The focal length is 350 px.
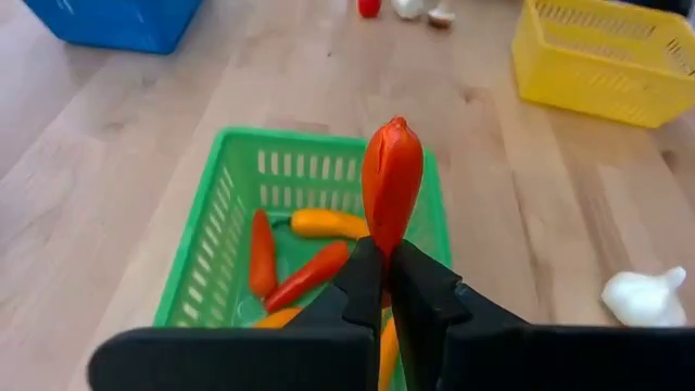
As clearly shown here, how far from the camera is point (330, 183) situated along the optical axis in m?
0.203

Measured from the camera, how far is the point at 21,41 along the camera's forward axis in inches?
11.12

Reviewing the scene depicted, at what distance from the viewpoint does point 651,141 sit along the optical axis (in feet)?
1.000

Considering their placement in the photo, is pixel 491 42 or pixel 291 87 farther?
pixel 491 42

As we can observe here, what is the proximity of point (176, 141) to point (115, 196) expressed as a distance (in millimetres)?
53

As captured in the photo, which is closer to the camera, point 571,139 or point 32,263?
point 32,263

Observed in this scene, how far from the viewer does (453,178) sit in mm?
254

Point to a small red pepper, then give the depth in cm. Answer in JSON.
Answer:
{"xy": [392, 178], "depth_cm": 8.6}

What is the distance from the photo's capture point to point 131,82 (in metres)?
0.271

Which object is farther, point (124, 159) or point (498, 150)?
point (498, 150)

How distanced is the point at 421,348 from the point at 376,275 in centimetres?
1.8

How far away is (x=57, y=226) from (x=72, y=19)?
0.566 feet

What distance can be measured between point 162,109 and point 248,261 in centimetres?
14.5

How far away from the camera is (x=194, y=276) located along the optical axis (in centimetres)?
14.5

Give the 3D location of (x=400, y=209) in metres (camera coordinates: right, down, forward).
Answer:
(0.013, 0.003, 0.090)

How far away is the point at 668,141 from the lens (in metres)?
0.308

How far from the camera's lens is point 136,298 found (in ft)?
0.592

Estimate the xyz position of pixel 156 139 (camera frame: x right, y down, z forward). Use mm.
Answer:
(-134, -41, 242)
